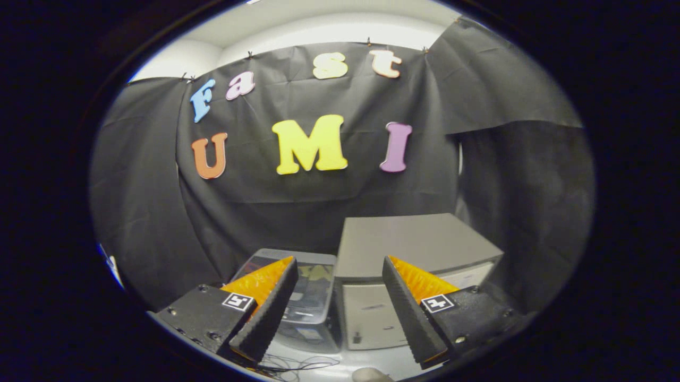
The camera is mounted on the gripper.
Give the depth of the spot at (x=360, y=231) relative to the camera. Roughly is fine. Looks like 0.43 metres.
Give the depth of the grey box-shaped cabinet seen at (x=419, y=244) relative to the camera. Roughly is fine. Looks like 0.34 metres.
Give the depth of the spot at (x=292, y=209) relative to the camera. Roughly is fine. Looks like 0.87 metres.
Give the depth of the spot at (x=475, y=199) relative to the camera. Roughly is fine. Looks like 0.64 metres.
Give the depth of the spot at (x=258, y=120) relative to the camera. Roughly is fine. Looks like 0.73 metres.
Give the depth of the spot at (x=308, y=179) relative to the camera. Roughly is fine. Looks like 0.83 metres.
